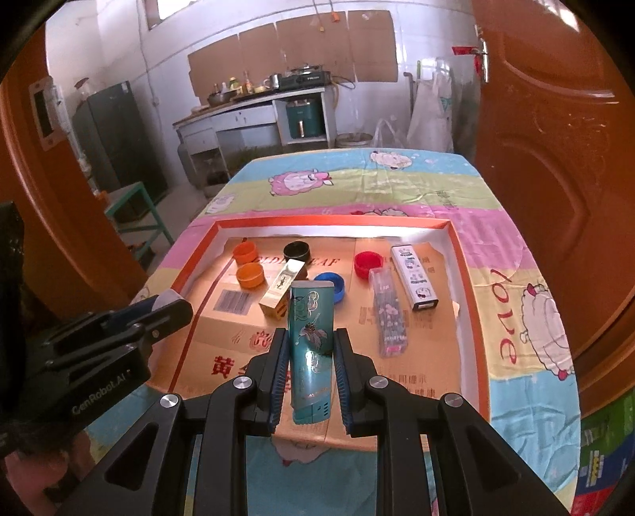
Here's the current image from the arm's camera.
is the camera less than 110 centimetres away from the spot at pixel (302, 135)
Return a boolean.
false
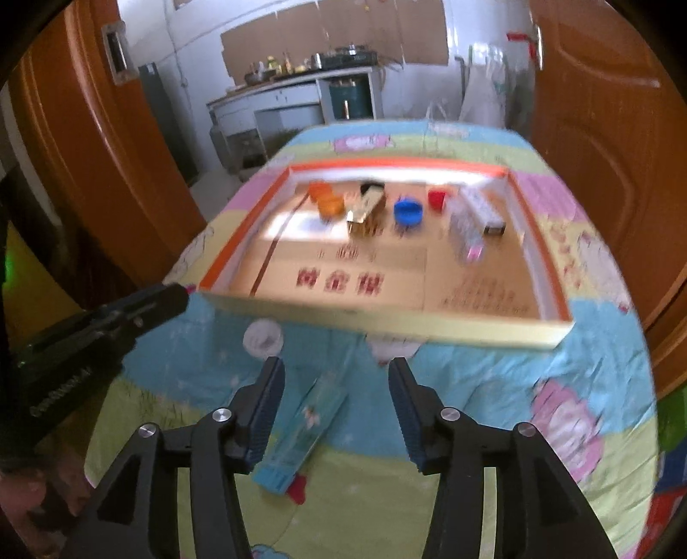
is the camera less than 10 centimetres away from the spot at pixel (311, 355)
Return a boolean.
false
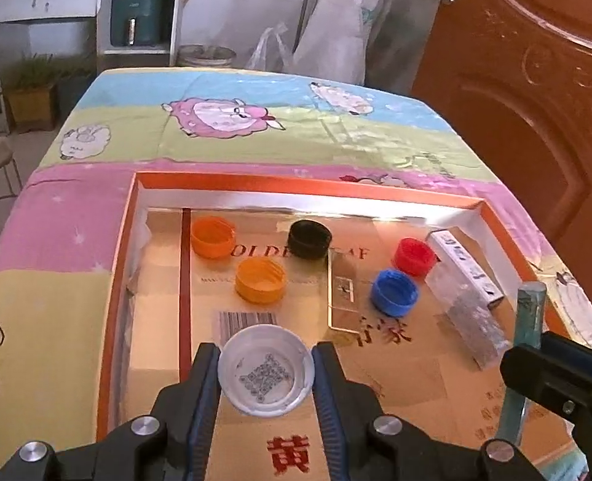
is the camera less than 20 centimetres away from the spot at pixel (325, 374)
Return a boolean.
true
